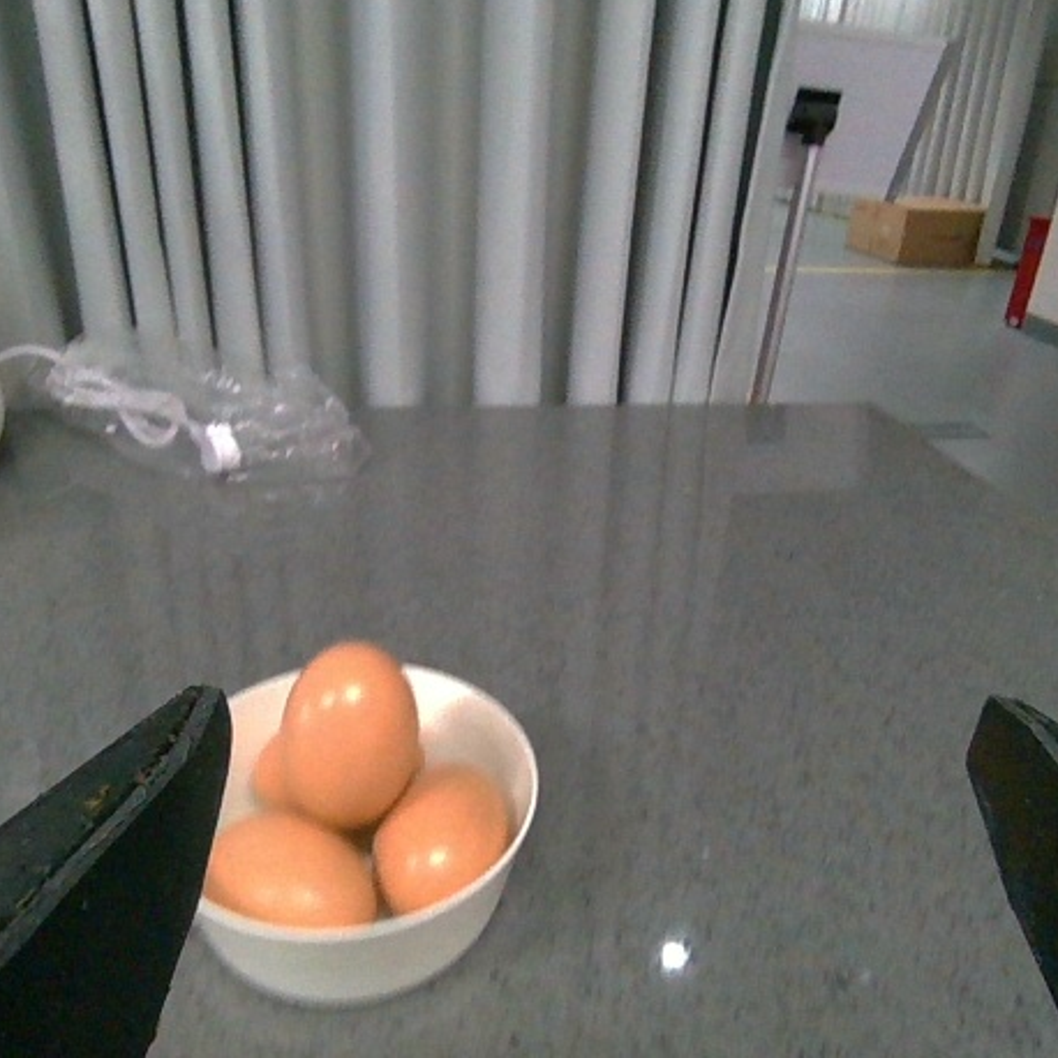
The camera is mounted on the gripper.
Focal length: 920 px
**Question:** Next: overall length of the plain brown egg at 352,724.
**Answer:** 0.057 m

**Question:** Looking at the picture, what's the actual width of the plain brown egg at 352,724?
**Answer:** 0.040 m

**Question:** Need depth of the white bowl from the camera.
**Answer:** 0.251 m

